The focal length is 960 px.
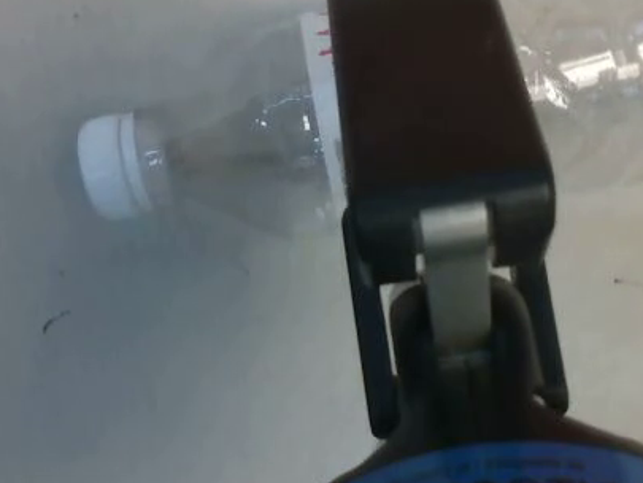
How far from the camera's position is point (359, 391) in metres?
0.423

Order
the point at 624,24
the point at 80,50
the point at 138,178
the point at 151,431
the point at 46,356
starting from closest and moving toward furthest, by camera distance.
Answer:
the point at 624,24 → the point at 138,178 → the point at 80,50 → the point at 46,356 → the point at 151,431

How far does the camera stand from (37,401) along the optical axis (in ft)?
1.348

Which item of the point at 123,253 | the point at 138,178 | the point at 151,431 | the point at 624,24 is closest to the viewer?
the point at 624,24

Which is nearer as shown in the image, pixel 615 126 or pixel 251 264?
pixel 615 126

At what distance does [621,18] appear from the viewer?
10.57 inches

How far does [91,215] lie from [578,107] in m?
0.178

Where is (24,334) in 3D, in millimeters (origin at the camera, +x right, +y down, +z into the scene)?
(-120, 38, 388)

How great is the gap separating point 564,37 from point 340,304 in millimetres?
158

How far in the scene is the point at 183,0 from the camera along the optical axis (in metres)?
0.308

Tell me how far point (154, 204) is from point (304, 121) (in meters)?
0.059

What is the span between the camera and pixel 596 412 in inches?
17.52

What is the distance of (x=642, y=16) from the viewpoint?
269 millimetres

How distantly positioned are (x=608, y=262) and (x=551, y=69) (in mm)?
143

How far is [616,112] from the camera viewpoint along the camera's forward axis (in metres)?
0.275

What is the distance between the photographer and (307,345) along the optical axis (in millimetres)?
404

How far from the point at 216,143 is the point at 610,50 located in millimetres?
119

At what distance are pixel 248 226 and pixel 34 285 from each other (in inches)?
3.43

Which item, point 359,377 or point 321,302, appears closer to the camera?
point 321,302

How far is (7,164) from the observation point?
339 mm

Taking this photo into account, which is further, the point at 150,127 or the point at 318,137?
the point at 150,127

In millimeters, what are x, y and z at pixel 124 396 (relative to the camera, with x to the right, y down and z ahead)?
(-85, 67, 414)

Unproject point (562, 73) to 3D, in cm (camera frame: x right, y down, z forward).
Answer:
(6.6, -4.5, 26.8)
